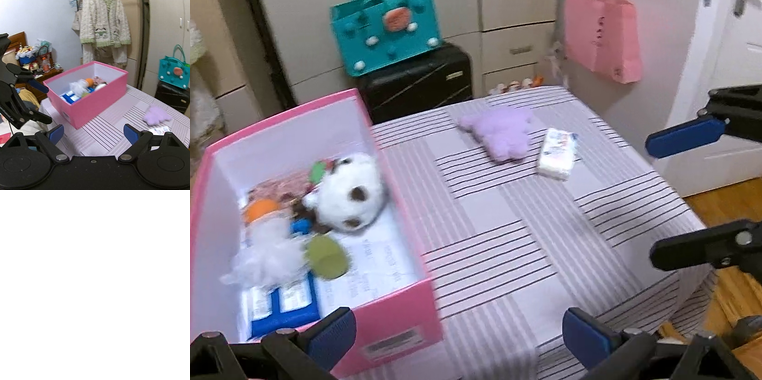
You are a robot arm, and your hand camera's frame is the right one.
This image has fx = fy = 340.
- Depth estimate for the striped tabletop near (521, 270), please. Use cm.
- The camera depth at the striped tabletop near (521, 270) is 33.4 centimetres.
- Checking: how far is the white plush near (348, 198) from my camera right now? Use cm.
- The white plush near (348, 198) has a depth from the camera of 32.3 centimetres.
- Would a ruler show the tissue packet near (558, 152) as wider than 8.1 centimetres? True or false?
- False
